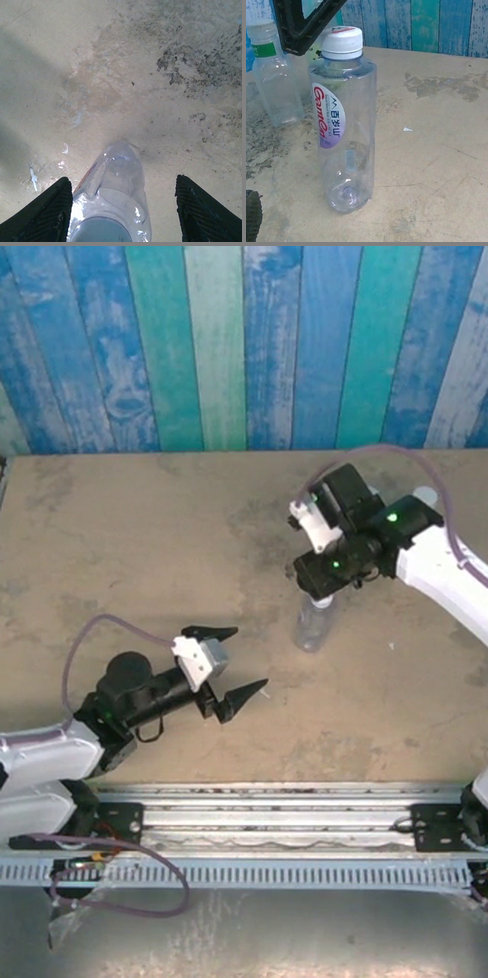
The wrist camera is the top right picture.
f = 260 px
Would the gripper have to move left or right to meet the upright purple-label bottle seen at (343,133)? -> left
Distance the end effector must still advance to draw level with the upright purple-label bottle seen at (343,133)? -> 4.5 inches
